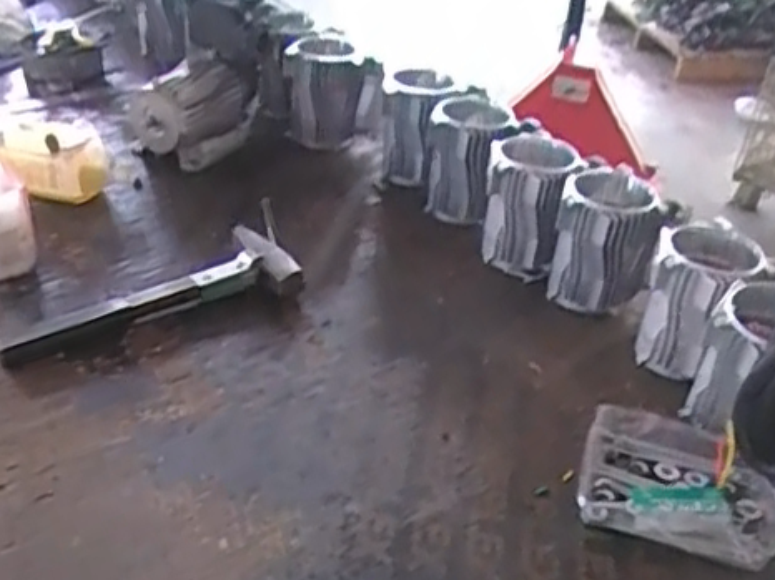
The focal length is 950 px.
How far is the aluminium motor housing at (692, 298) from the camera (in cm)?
99.4
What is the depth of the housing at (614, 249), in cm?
107.3
